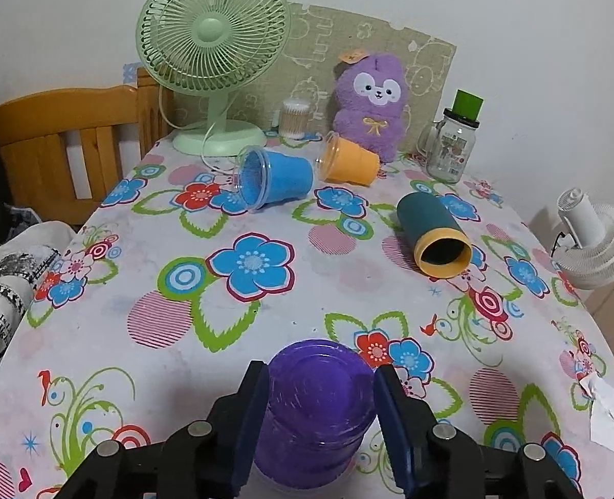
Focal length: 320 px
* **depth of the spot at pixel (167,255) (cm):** 30
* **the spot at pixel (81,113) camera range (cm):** 52
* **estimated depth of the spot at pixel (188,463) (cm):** 6
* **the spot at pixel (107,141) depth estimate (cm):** 58
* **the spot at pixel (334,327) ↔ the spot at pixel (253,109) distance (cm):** 53
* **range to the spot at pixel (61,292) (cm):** 23
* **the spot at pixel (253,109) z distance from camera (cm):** 62
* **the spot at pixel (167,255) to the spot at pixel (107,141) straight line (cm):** 50
